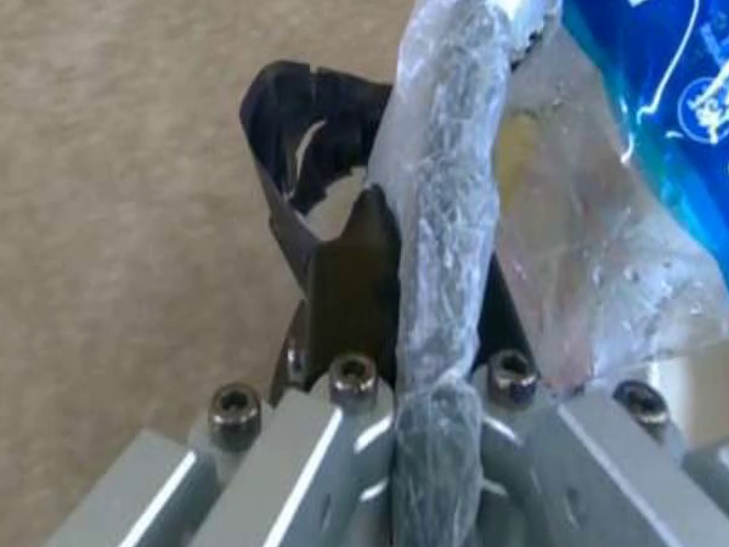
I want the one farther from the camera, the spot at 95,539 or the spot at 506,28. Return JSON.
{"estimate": "spot at 506,28"}
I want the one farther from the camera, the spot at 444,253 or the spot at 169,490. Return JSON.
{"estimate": "spot at 444,253"}
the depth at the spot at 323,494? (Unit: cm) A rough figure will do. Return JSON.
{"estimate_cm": 8}
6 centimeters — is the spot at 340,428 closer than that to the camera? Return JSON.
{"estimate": false}
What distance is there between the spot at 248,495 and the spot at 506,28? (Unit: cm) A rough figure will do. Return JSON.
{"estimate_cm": 8}
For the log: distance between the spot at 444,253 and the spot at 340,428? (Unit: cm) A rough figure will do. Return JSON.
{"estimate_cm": 3}
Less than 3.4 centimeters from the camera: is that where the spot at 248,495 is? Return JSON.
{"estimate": false}
